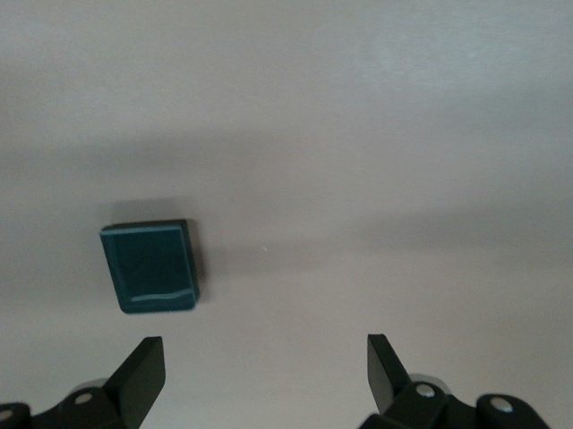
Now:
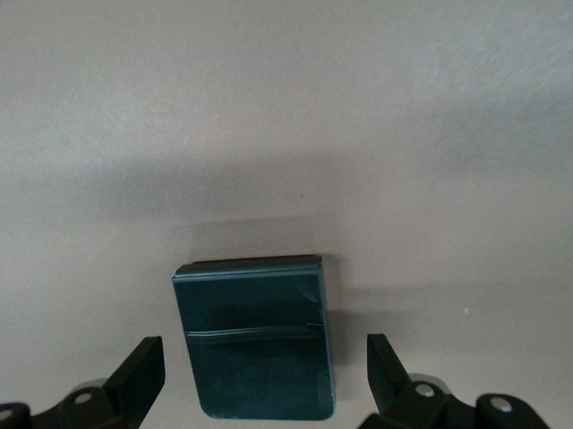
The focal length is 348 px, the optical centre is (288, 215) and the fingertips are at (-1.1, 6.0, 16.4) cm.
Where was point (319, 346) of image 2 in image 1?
[183, 269]
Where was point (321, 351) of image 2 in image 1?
[185, 273]
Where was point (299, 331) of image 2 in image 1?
[172, 261]
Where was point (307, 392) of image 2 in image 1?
[179, 296]
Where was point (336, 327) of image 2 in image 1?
[198, 259]
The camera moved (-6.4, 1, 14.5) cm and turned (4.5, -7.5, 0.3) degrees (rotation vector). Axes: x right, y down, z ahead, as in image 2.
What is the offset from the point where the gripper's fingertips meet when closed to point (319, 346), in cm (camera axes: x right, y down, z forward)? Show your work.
Match in image 1: (183, 269)
Lens distortion: small
Without the rotation = (183, 269) rotated by (-4.5, 7.5, -0.3) degrees = (230, 296)
Shift in x = 230 - 319 = -89 px
Pixels from centre = 230 - 288 = -58 px
Depth = (focal length * move right - pixels from centre * move ahead) / shift = (348 * (-6.4) - (-58) * 14.5) / (-89) = (-2227.2 - (-841)) / (-89) = -1386.2 / (-89) = 15.6 cm
Right of the camera = (x - centre x) * depth / focal length = (319 - 288) * 15.6 / 348 = 1.4 cm
Down from the camera = (y - centre y) * depth / focal length = (346 - 215) * 15.6 / 348 = 5.9 cm
From the fingertips = (right, down, depth) - fingertips = (1.4, 5.9, 15.6) - (-1.1, 6.0, 16.4) = (2.5, -0.1, -0.8) cm
Between the fingers? maybe
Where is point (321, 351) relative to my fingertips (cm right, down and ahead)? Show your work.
Match in image 1: (185, 273)
Lens distortion: small
Without the rotation = (185, 273) rotated by (-4.5, 7.5, -0.3) degrees = (232, 300)
Shift in x = 232 - 321 = -89 px
Pixels from centre = 232 - 288 = -56 px
Depth = (focal length * move right - pixels from centre * move ahead) / shift = (348 * (-6.4) - (-56) * 14.5) / (-89) = (-2227.2 - (-812)) / (-89) = -1415.2 / (-89) = 15.9 cm
Right of the camera = (x - centre x) * depth / focal length = (321 - 288) * 15.9 / 348 = 1.5 cm
Down from the camera = (y - centre y) * depth / focal length = (351 - 215) * 15.9 / 348 = 6.2 cm
From the fingertips = (right, down, depth) - fingertips = (1.5, 6.2, 15.9) - (-1.1, 6.0, 16.4) = (2.6, 0.2, -0.5) cm
Between the fingers? maybe
